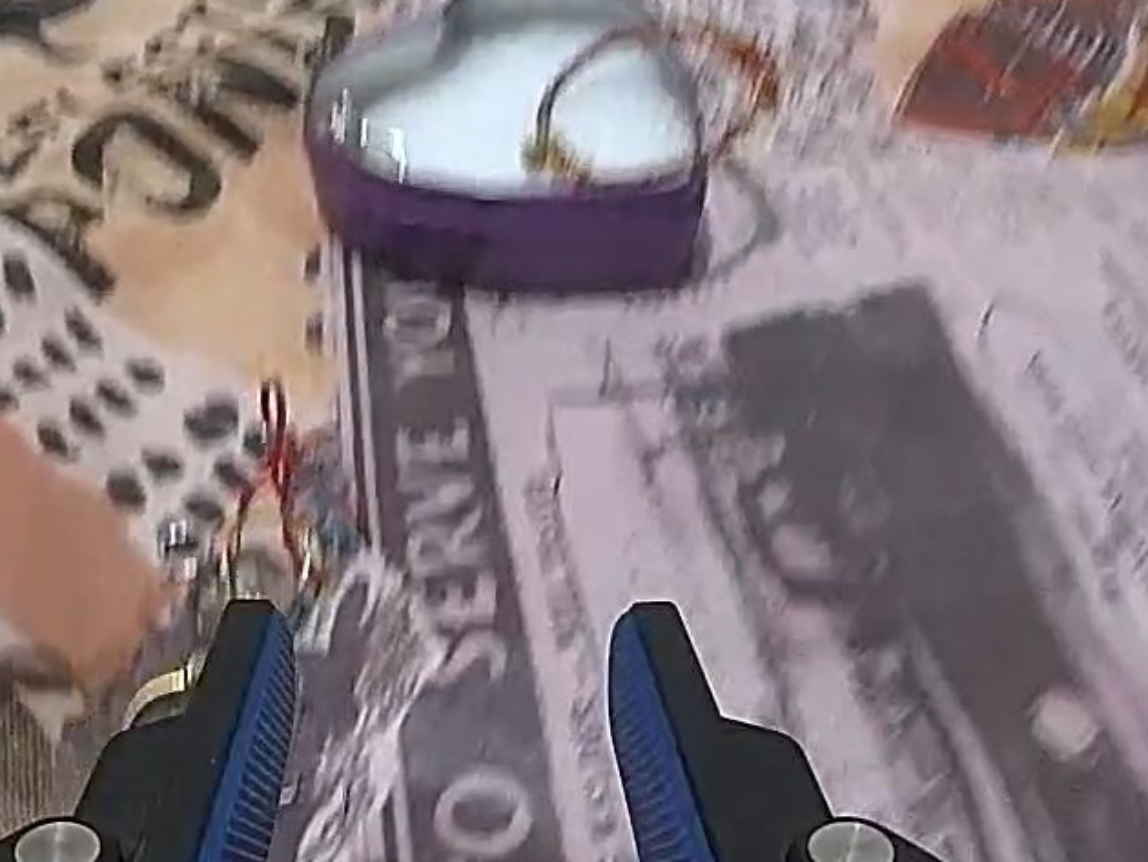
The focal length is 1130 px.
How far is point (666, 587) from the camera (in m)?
0.201
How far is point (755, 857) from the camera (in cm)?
7.9
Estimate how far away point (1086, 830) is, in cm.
15.3
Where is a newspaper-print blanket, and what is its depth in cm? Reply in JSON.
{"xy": [1023, 476], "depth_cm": 21.4}
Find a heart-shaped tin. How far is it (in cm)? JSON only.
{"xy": [518, 139], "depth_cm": 27.8}
